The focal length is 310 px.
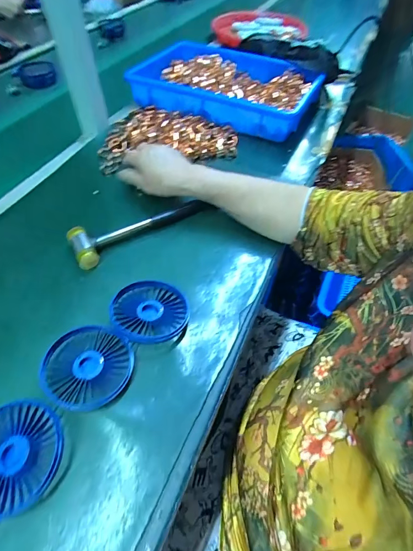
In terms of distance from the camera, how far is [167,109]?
24.71 inches

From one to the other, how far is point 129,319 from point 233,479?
247 millimetres

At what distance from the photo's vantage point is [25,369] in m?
0.328

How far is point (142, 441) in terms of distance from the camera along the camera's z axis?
28.9cm

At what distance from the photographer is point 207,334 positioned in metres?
0.358

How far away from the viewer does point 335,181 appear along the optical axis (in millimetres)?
1295

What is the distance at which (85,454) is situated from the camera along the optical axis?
0.918 feet

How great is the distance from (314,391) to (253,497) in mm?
139

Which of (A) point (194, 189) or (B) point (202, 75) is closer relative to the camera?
(A) point (194, 189)

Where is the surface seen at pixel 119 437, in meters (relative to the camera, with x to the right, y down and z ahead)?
(-0.080, 0.150, 0.289)

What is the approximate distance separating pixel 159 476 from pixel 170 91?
2.028ft

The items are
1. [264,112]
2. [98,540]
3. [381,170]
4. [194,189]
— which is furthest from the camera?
[381,170]

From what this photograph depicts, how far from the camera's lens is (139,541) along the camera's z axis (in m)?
0.248

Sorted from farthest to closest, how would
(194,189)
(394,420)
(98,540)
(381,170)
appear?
(381,170)
(194,189)
(98,540)
(394,420)

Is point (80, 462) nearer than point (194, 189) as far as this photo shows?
Yes

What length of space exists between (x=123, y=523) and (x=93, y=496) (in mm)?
34

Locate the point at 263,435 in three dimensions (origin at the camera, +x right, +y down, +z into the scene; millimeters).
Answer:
(62, 173, 337)

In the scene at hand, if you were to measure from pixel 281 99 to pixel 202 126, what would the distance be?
21.8 cm

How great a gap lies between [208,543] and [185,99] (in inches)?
27.83

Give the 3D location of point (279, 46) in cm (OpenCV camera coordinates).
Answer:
(17.9, -56.1, 76.5)

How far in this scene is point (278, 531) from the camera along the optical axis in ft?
0.743

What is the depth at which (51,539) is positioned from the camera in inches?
9.82

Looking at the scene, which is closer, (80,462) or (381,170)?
(80,462)
